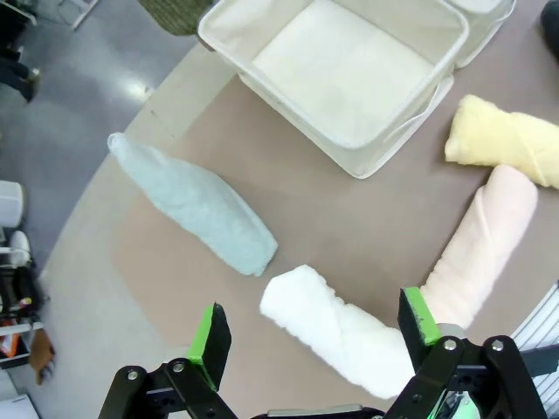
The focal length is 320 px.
Depth of pixel 331,26 from the viewer? (Unit: meters) Return JSON. -> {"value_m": 0.44}
Depth of pixel 513,270 from the viewer? (Unit: meters) Return JSON. -> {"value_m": 0.35}
Depth of pixel 458,353 from the viewer? (Unit: meters) Return JSON. -> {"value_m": 0.08}
Depth of pixel 143,140 from the viewer? (Unit: meters) Return JSON. -> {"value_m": 1.67}
Depth of pixel 29,62 from the viewer? (Unit: meters) Return JSON. -> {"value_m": 2.37}
Depth of pixel 165,103 from the viewer? (Unit: meters) Return JSON. -> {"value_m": 1.64}
